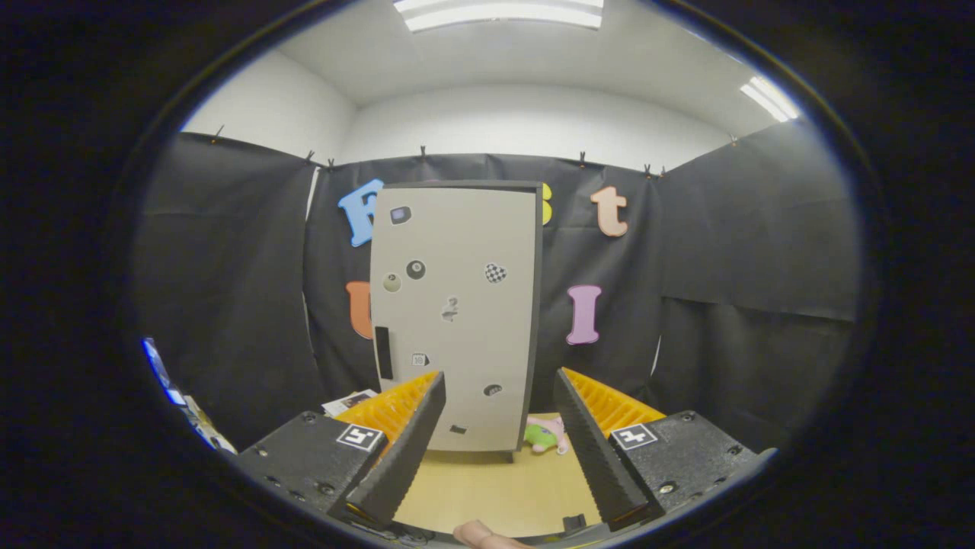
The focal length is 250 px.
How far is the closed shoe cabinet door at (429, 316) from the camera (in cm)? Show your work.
Real size ≈ 37.7 cm
Edges: (371, 314), (535, 321)
Size in pixels = √((535 - 371)² + (321 - 314)²) = 164 px
Depth = focal length × real size / size in pixels = 250 × 37.7 / 164 = 57.5 cm
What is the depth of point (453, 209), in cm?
51.2
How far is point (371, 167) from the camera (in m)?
1.087
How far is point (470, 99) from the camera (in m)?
1.165
